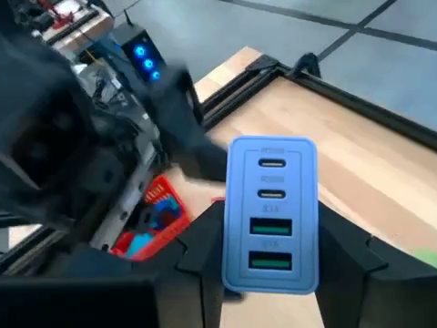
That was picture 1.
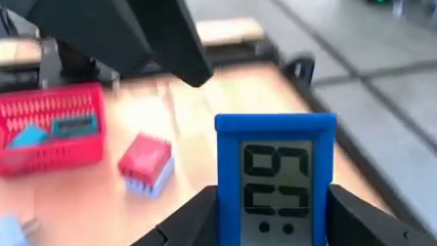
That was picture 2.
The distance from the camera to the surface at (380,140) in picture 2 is 177 centimetres.
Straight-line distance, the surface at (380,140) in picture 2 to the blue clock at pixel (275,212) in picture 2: 189 centimetres.
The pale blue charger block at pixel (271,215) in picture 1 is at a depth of 8 centimetres.
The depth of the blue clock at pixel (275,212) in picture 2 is 10 centimetres.
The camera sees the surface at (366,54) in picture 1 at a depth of 184 centimetres.
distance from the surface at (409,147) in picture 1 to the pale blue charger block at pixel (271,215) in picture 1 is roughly 44 centimetres
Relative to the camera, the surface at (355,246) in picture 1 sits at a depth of 7 centimetres.
